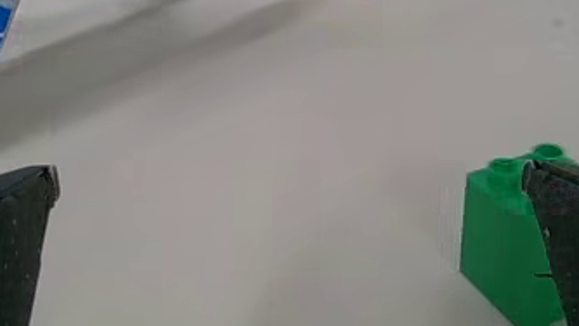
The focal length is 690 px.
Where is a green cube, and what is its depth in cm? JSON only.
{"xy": [519, 247], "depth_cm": 18.8}
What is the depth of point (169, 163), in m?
0.300
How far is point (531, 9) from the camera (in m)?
0.405
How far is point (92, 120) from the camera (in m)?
0.343
